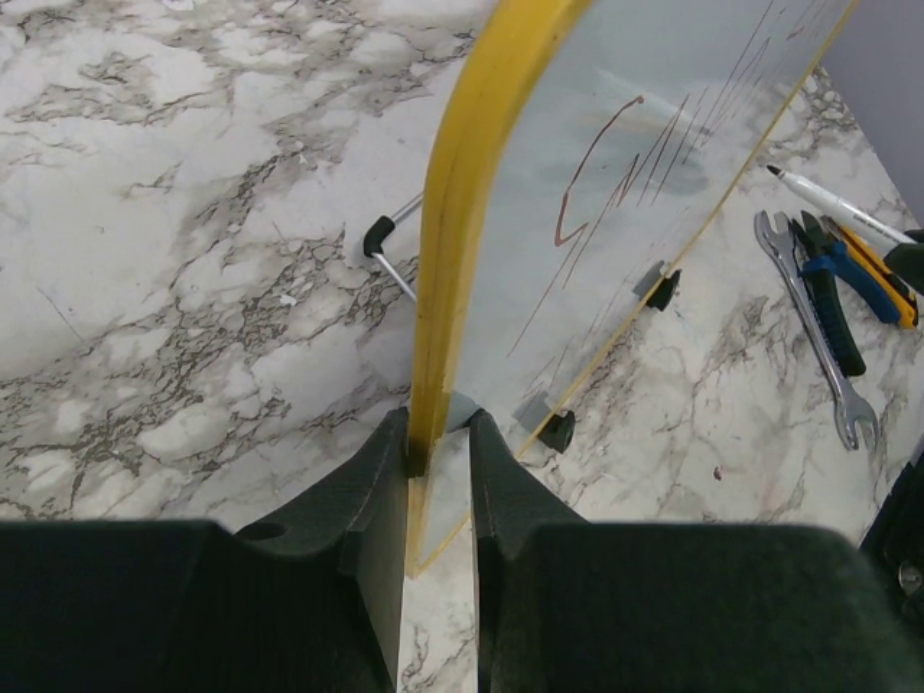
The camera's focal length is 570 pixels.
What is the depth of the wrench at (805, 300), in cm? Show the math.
Physical span ≈ 18.5 cm
Edges: (775, 229), (857, 424)
Span in the image = √((857 - 775)² + (424 - 229)²) = 212 px
Depth = focal length × physical span / span in the image = 570 × 18.5 / 212 = 49.7 cm
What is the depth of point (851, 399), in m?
0.494
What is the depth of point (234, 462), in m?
0.275
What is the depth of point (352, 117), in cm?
34.9
